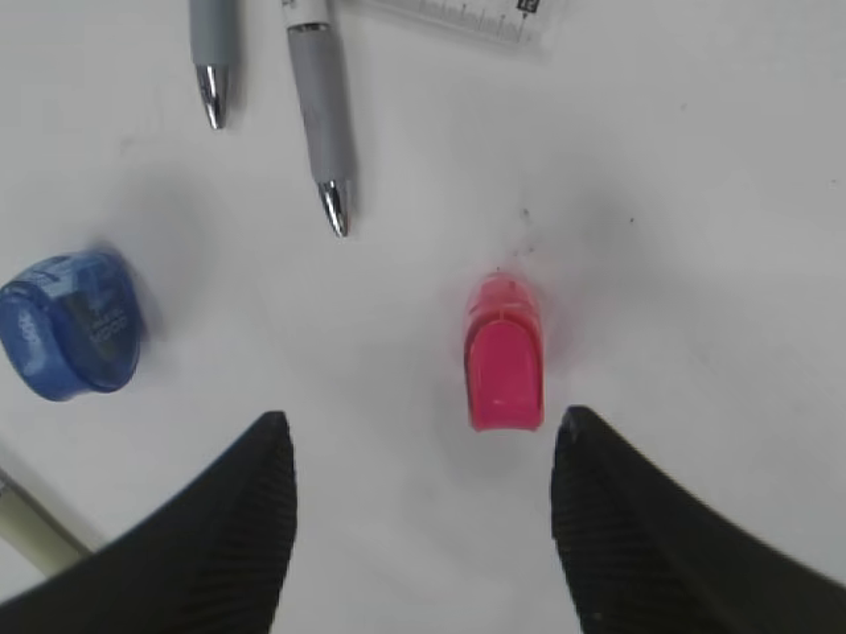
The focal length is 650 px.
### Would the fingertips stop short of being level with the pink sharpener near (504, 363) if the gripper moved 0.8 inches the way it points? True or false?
True.

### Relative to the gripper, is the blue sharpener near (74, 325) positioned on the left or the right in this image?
Left.

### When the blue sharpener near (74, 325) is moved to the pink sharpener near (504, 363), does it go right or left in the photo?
Right.

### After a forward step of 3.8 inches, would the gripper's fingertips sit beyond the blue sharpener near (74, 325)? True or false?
True.

